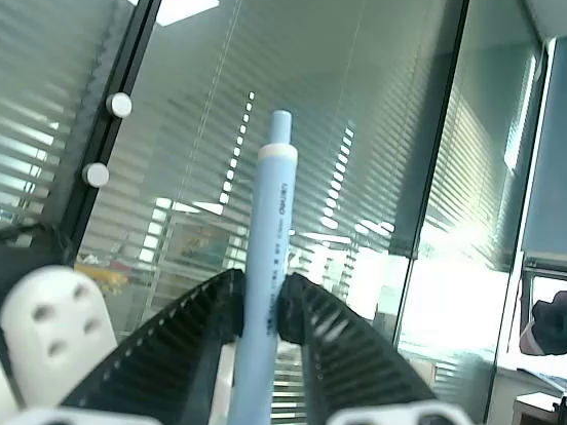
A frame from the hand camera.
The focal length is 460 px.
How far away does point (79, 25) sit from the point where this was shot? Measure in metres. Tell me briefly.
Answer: Relative to the camera, point (79, 25) sits at a depth of 0.623 m.
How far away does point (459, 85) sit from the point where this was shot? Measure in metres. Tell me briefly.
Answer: Relative to the camera, point (459, 85) sits at a depth of 1.424 m.
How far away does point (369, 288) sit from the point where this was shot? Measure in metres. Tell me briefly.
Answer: Relative to the camera, point (369, 288) sits at a depth of 1.173 m.
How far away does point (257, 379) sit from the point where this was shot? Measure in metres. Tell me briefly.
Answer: Relative to the camera, point (257, 379) sits at a depth of 0.130 m.
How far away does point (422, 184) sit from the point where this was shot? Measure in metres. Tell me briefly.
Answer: Relative to the camera, point (422, 184) sits at a depth of 1.321 m.
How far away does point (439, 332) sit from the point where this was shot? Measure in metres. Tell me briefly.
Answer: Relative to the camera, point (439, 332) sits at a depth of 1.468 m.
